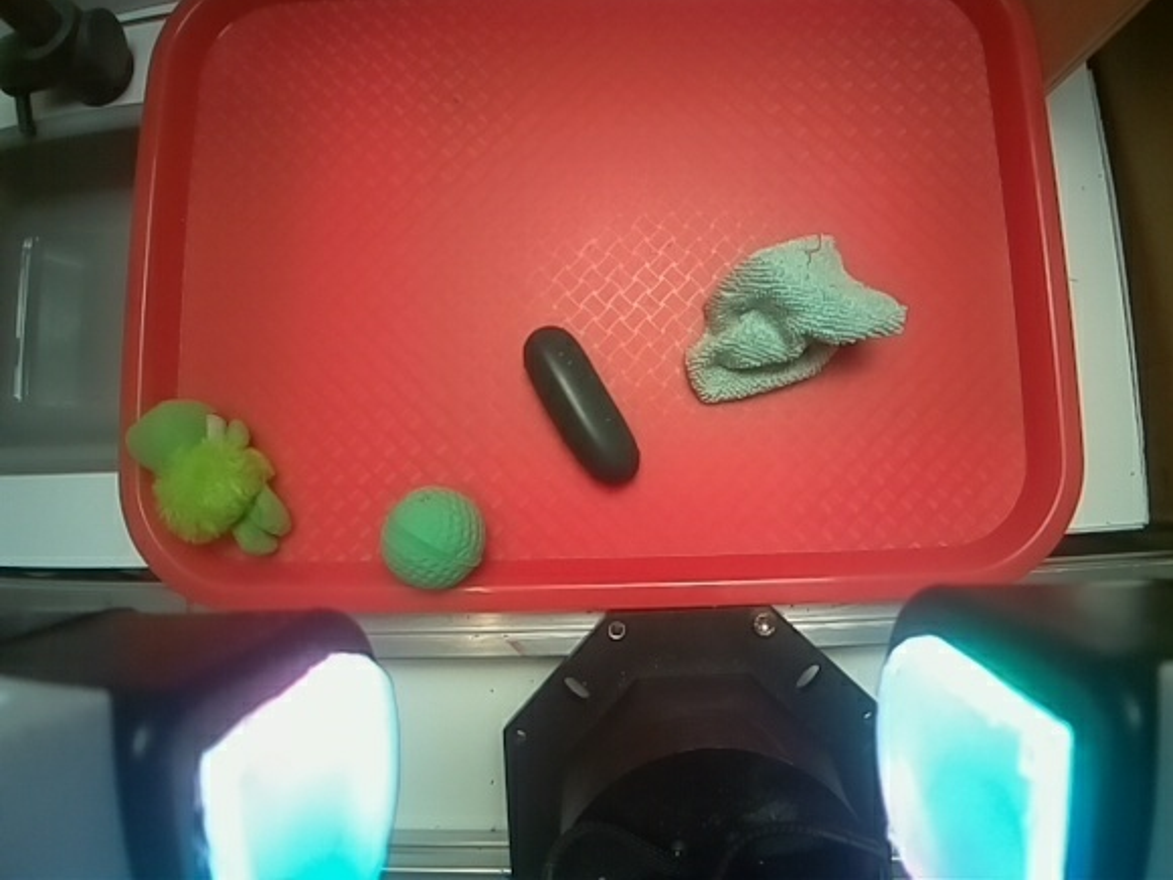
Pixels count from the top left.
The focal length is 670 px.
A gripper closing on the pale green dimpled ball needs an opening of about 1.5 inches.
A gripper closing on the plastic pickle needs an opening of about 1.0 inches.
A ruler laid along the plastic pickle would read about 2.8 inches.
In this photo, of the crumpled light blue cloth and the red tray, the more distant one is the red tray.
